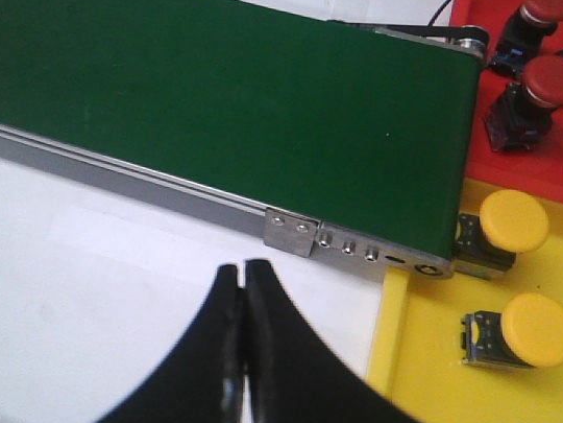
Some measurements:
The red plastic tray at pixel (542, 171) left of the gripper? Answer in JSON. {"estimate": false}
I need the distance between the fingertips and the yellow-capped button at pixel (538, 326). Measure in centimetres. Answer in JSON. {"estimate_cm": 22.3}
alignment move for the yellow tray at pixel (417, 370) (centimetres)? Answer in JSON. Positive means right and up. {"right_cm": 11.0, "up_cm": -17.1}
